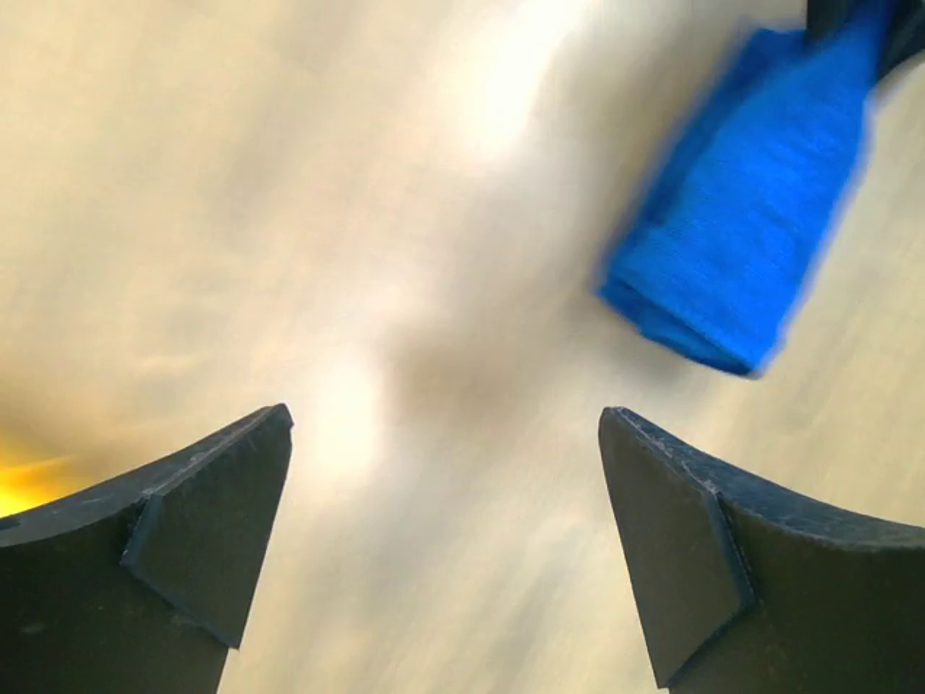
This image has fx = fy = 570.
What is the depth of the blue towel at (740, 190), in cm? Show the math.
Real size ≈ 12.7 cm
Edge pixels: (672, 347), (805, 43)
Size in the image = √((805 − 672)² + (347 − 43)²) = 332 px
Depth = focal length × real size / size in the image = 570 × 12.7 / 332 = 21.8 cm
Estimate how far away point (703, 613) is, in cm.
8.7
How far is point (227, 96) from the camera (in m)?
0.28
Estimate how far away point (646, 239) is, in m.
0.23
